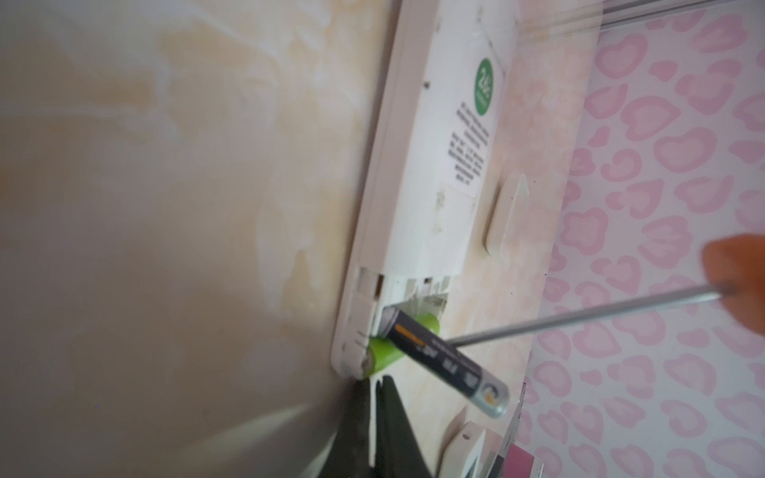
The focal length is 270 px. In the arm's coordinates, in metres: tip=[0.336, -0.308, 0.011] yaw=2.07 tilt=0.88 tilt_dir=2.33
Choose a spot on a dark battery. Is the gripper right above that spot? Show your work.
Dark battery: at (444, 361)
Going straight down, the gripper lands at: (358, 385)
Error right in the picture: about 0.007 m
Error up in the picture: about 0.020 m
Picture right, in the arm's axes = (cos(yaw), sin(yaw)) = (cos(2.07), sin(2.07)) = (-0.479, 0.878)
Picture up, in the arm's axes = (-sin(yaw), cos(yaw)) = (-0.878, -0.479)
Move = error right * picture right + error up * picture up = 0.007 * (-0.479, 0.878) + 0.020 * (-0.878, -0.479) = (-0.021, -0.003) m
Target = tip + move = (0.336, -0.308) + (-0.021, -0.003) = (0.315, -0.311) m
Length of the move = sqrt((-0.021)^2 + (-0.003)^2) = 0.021 m
Lined up (within 0.02 m)? 0.021 >= 0.02, so no
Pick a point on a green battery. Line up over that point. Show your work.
Green battery: at (383, 351)
Going straight down, the gripper lands at: (358, 385)
Error right in the picture: about -0.002 m
Error up in the picture: about 0.020 m
Picture right, in the arm's axes = (cos(yaw), sin(yaw)) = (cos(2.07), sin(2.07)) = (-0.479, 0.878)
Picture up, in the arm's axes = (-sin(yaw), cos(yaw)) = (-0.878, -0.479)
Move = error right * picture right + error up * picture up = -0.002 * (-0.479, 0.878) + 0.020 * (-0.878, -0.479) = (-0.017, -0.011) m
Target = tip + move = (0.336, -0.308) + (-0.017, -0.011) = (0.319, -0.319) m
Length of the move = sqrt((-0.017)^2 + (-0.011)^2) = 0.02025 m
Lined up before the move (within 0.02 m)? 0.02025 >= 0.02, so no
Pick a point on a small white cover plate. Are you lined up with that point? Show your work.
Small white cover plate: at (503, 219)
Going straight down, the gripper lands at: (358, 385)
Error right in the picture: about 0.125 m
Error up in the picture: about 0.040 m
Picture right, in the arm's axes = (cos(yaw), sin(yaw)) = (cos(2.07), sin(2.07)) = (-0.479, 0.878)
Picture up, in the arm's axes = (-sin(yaw), cos(yaw)) = (-0.878, -0.479)
Move = error right * picture right + error up * picture up = 0.125 * (-0.479, 0.878) + 0.040 * (-0.878, -0.479) = (-0.095, 0.091) m
Target = tip + move = (0.336, -0.308) + (-0.095, 0.091) = (0.241, -0.217) m
Length of the move = sqrt((-0.095)^2 + 0.091^2) = 0.132 m
Lined up (within 0.02 m)? 0.132 >= 0.02, so no
